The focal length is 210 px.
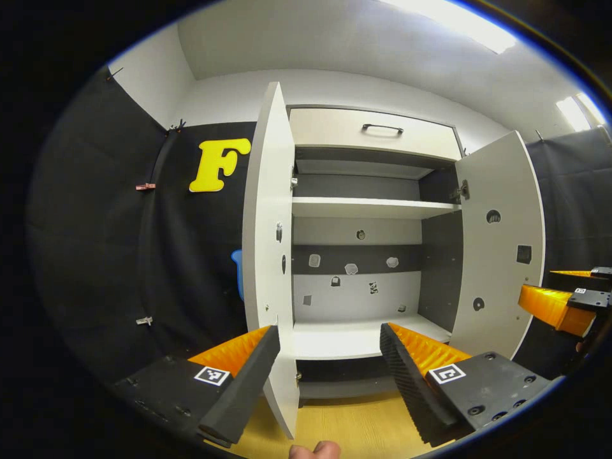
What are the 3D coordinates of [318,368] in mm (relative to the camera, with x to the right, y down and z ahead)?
(19, 470, 483)

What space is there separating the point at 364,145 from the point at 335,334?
0.608m

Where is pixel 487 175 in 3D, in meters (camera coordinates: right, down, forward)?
(0.388, -0.140, 0.303)

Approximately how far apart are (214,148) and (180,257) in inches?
21.52

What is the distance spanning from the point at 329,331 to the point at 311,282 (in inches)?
7.73

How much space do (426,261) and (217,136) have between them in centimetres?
106.1

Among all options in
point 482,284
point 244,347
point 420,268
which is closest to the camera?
point 244,347

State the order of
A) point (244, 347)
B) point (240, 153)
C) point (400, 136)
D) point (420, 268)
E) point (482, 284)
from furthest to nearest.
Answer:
point (240, 153) > point (420, 268) > point (400, 136) > point (482, 284) > point (244, 347)

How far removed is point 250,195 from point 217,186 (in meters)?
0.689

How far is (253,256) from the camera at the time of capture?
0.625ft

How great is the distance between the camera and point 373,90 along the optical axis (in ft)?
3.036

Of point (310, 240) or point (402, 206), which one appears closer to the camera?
point (402, 206)

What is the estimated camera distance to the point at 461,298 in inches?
15.26

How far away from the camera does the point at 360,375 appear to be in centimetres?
46.4

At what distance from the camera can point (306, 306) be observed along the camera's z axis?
0.676m

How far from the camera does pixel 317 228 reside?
68.5 cm

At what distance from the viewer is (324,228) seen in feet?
2.246

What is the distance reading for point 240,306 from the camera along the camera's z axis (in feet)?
2.492

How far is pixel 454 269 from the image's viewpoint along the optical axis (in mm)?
451

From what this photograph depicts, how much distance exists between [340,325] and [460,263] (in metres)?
0.447

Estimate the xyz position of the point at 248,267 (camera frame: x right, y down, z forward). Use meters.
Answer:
(-0.055, 0.040, 0.189)

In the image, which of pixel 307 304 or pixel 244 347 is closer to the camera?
pixel 244 347

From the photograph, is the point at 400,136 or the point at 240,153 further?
the point at 240,153
